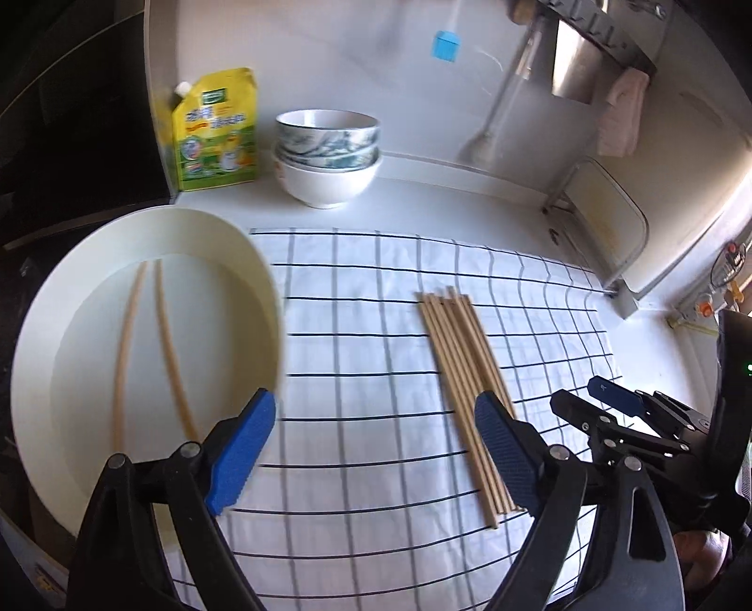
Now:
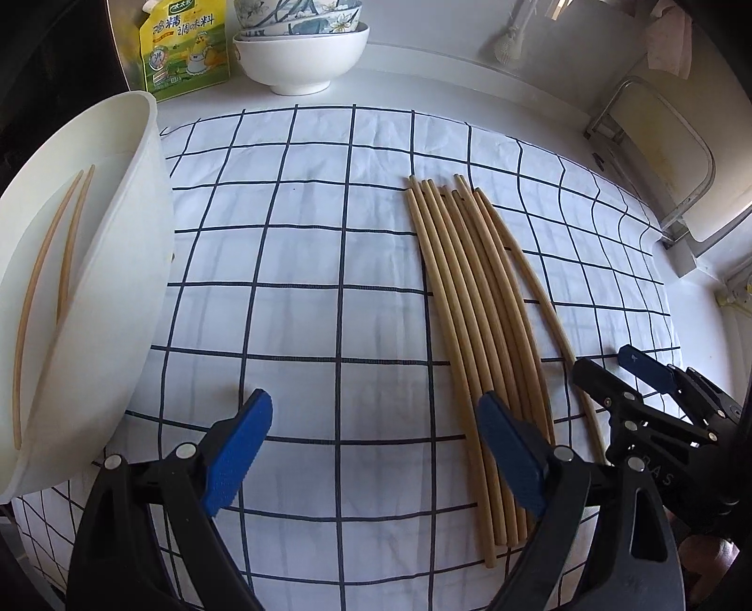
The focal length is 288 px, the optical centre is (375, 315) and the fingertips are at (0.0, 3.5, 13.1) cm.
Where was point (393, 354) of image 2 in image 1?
[423, 410]
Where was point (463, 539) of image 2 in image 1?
[472, 513]
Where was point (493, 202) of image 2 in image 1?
[473, 302]
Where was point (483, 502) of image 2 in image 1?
[481, 488]
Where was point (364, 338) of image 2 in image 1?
[407, 403]
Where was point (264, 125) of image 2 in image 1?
[313, 247]
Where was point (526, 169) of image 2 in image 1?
[495, 272]
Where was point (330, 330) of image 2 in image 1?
[387, 400]
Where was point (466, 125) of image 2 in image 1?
[454, 244]
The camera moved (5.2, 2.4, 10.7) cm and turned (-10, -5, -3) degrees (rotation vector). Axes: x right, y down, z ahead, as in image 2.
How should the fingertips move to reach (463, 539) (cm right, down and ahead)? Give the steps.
Match in image 1: (472, 513)
Lens distortion: too large to triangulate
Depth: about 11.2 cm
Right of the camera: about 4.6 cm
Down from the camera: about 11.8 cm
From the fingertips = (right, down, depth) - fingertips = (4.6, 11.8, 11.2) - (0.0, 3.5, 13.1) = (4.6, 8.3, -1.9) cm
Would the fingertips close on that exact spot? no
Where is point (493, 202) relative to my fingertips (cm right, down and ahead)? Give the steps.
Match in image 1: (473, 302)
Lens distortion: too large to triangulate
Depth: about 19.6 cm
Right of the camera: about 9.1 cm
Down from the camera: about -8.6 cm
From the fingertips = (right, down, depth) - fingertips = (9.1, -8.6, 19.6) - (0.0, 3.5, 13.1) = (9.1, -12.1, 6.5) cm
Would the fingertips close on that exact spot? no
